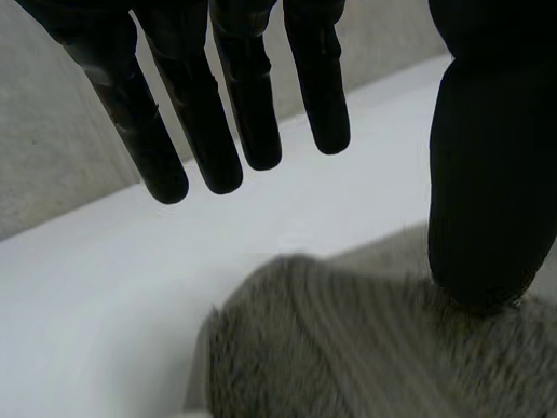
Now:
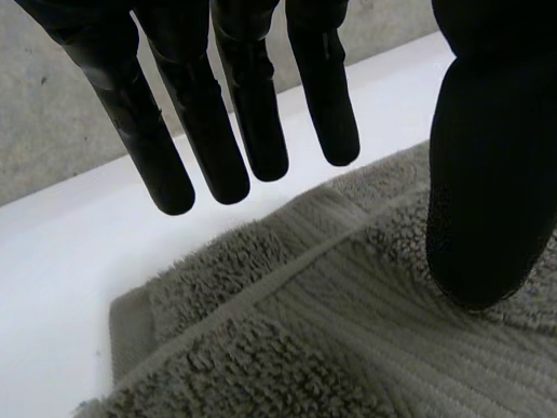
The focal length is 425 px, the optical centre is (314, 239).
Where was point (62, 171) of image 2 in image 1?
out of view
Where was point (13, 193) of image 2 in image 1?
out of view
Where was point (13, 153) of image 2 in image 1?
out of view
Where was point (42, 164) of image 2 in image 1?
out of view
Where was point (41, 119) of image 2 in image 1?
out of view
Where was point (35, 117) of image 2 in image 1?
out of view
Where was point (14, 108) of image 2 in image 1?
out of view
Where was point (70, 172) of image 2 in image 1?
out of view
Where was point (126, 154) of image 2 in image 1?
out of view
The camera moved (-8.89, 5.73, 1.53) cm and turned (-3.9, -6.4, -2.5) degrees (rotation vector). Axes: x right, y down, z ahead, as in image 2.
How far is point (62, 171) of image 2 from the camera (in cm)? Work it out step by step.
In image 1: out of view, so can't triangulate
Depth by eye ≈ 46.3 cm
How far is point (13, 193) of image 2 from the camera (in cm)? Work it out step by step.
In image 1: out of view, so can't triangulate
Depth by eye ≈ 44.5 cm
